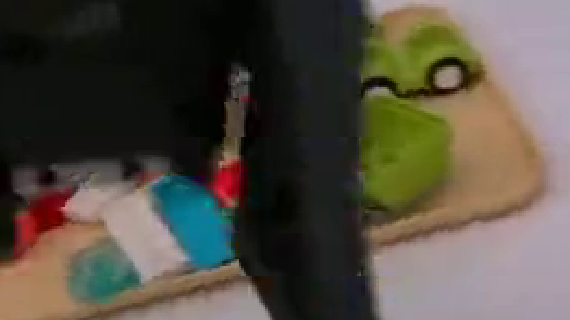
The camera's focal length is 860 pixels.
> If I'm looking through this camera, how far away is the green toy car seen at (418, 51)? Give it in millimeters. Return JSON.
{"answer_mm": 605}
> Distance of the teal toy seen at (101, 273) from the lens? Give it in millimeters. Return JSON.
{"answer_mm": 529}
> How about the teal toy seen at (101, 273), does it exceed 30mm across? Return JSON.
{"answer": true}
